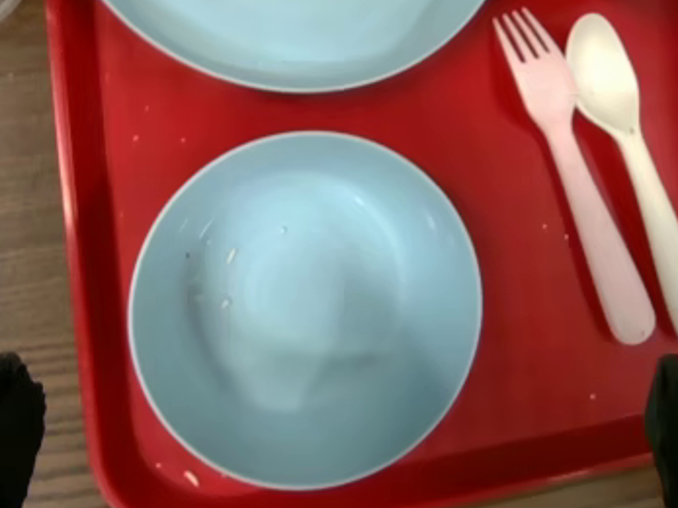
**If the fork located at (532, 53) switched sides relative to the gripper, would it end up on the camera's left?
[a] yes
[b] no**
[a] yes

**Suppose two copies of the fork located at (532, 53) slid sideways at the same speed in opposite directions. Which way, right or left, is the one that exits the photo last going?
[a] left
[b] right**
[a] left

